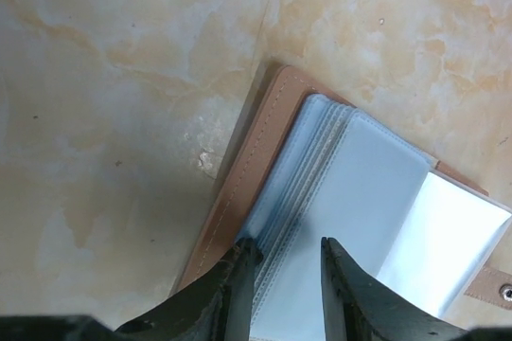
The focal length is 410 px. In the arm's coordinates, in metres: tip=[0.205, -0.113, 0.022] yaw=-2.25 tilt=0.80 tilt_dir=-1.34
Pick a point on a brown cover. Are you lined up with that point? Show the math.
Brown cover: pixel (291, 86)
Where the gripper would land if it went straight down: (283, 246)
Gap right in the image ≈ 0.008 m
Gap up in the image ≈ 0.057 m
Image right, in the arm's axes = (cos(yaw), sin(yaw)) = (cos(-2.25), sin(-2.25)) = (-0.628, -0.778)
Image up, in the arm's axes = (-sin(yaw), cos(yaw)) = (0.778, -0.628)
Move = gap right × image right + gap up × image up = 0.008 × (-0.628, -0.778) + 0.057 × (0.778, -0.628) = (0.039, -0.042) m
Target = tip + move = (0.205, -0.113) + (0.039, -0.042) = (0.244, -0.155) m
Length of the move = √(0.039² + (-0.042)²) = 0.057 m
Lined up (within 0.02 m)? 0.057 ≥ 0.02, so no
